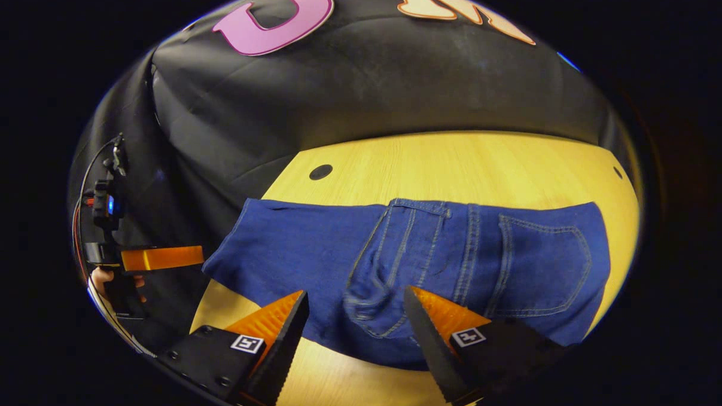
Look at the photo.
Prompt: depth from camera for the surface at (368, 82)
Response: 351 millimetres

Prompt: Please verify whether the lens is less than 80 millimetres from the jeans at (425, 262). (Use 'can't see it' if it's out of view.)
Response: nope

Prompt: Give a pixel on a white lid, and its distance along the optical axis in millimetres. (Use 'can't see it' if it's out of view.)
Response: can't see it

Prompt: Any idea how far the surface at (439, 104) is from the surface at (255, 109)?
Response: 481 millimetres

